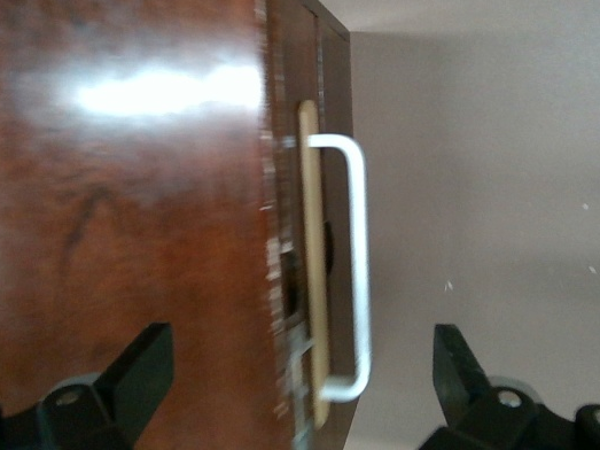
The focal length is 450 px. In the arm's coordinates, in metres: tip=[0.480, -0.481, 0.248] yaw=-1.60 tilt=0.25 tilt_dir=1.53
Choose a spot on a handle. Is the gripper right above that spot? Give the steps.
Handle: at (356, 255)
Where the gripper would land: (357, 269)
Gap right in the picture ≈ -0.001 m
Gap up in the picture ≈ 0.008 m
Picture right, in the arm's axes = (cos(yaw), sin(yaw)) = (cos(-1.60), sin(-1.60)) = (-0.029, -1.000)
Picture up, in the arm's axes = (-sin(yaw), cos(yaw)) = (1.000, -0.029)
Move = gap right × picture right + gap up × picture up = -0.001 × (-0.029, -1.000) + 0.008 × (1.000, -0.029) = (0.008, 0.001) m
Goal = tip + move = (0.480, -0.481) + (0.008, 0.001) = (0.488, -0.480) m
Distance to move = √(0.008² + 0.001²) = 0.008 m
Lined up (within 0.02 m)? 0.008 < 0.02, so yes
